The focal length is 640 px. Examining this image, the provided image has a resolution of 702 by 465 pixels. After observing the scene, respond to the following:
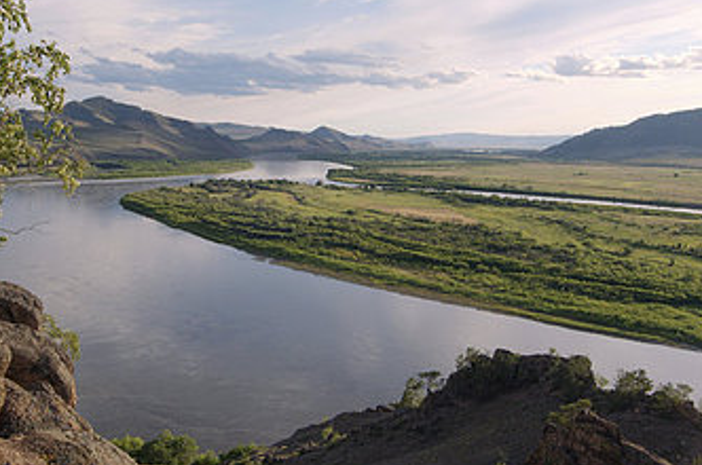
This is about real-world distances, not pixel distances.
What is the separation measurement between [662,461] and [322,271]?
2078 inches

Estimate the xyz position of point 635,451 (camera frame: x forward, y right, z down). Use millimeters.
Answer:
(24280, 9932, 7666)

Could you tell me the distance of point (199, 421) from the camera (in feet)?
124

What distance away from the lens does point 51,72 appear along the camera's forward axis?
15.1 m

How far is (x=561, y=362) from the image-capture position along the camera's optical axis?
3516 centimetres

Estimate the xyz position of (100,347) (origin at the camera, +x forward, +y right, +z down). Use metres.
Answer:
(45.56, -18.20, 8.30)

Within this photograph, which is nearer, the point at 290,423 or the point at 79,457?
the point at 79,457

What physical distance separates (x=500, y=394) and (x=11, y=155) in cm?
2844

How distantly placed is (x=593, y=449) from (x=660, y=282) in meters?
52.6

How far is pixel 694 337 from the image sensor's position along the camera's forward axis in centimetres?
5633

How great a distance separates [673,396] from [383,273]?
4450 cm

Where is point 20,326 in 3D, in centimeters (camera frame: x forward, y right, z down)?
(1715, -915, 259)

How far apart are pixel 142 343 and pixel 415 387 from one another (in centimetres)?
2096

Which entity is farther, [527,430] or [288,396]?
[288,396]

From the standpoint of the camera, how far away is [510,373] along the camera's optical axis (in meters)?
36.4

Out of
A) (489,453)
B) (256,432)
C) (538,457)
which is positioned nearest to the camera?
(538,457)

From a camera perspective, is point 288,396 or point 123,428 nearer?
point 123,428

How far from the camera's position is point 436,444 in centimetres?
3317

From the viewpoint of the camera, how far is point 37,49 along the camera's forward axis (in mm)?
14900

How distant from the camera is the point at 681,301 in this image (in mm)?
65448

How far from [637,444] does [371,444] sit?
12.3 m

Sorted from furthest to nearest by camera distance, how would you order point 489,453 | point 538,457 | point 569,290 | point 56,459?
point 569,290, point 489,453, point 538,457, point 56,459

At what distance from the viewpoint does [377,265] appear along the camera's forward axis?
7720 centimetres
